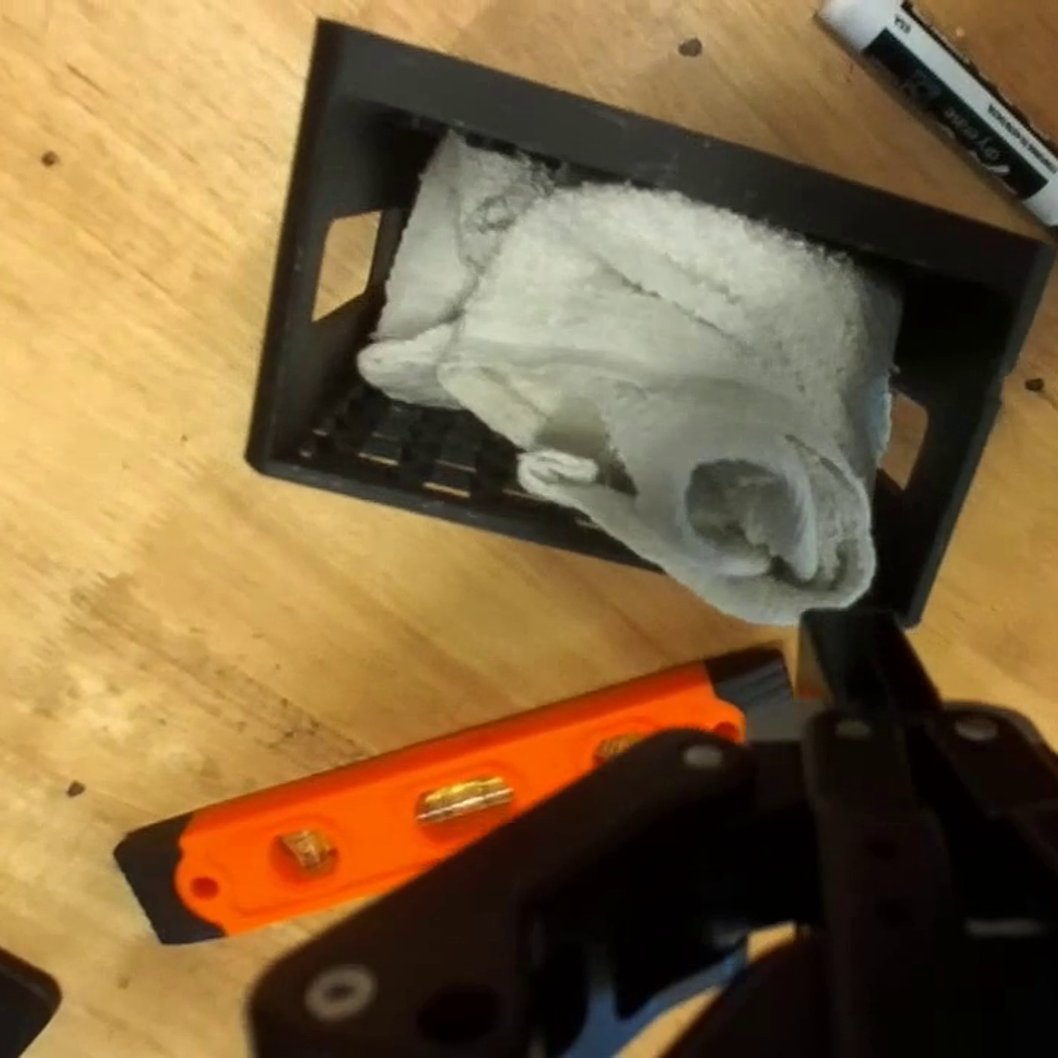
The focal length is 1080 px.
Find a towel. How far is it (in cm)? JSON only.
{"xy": [667, 310], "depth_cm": 19.6}
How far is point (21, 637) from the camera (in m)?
0.339
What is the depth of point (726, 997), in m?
0.089
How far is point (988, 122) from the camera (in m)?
0.298
